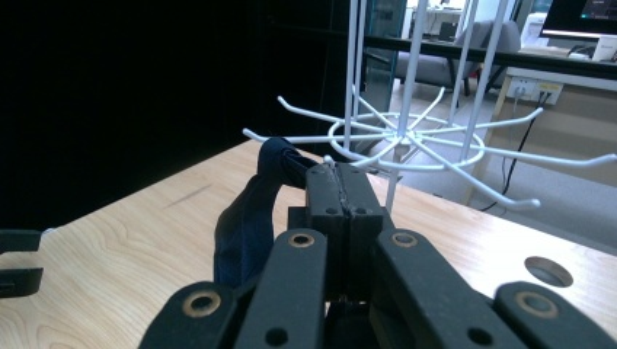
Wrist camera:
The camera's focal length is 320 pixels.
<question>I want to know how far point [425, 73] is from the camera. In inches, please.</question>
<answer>113.6 in</answer>
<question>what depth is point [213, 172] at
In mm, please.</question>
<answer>558 mm</answer>
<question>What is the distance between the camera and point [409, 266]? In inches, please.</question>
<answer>2.4 in</answer>
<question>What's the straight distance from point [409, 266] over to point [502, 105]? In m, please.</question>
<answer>1.470 m</answer>
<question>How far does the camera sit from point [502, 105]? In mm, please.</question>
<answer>1277 mm</answer>
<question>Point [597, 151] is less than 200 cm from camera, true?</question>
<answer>Yes</answer>
